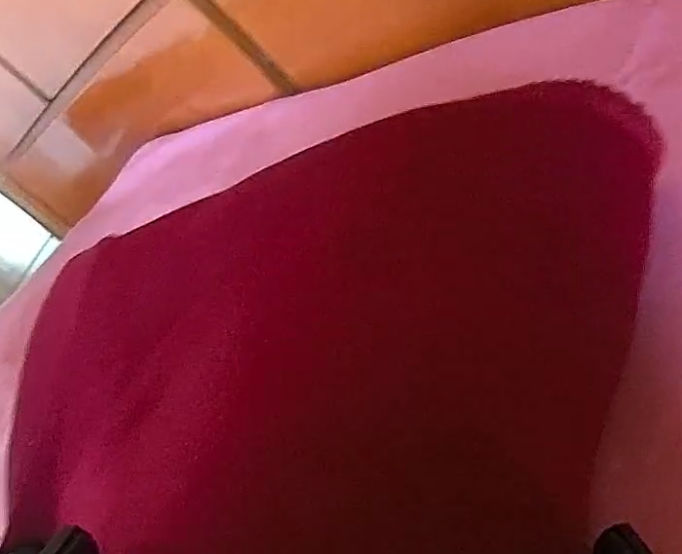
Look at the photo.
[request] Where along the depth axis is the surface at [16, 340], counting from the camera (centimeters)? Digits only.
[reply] 53.6
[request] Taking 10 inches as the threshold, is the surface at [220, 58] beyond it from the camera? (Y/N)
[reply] Y
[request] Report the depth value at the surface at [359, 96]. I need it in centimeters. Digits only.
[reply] 42.5
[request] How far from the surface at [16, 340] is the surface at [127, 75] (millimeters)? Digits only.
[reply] 305
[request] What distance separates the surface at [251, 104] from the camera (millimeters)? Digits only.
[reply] 562
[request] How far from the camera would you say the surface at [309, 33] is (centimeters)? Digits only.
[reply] 45.1
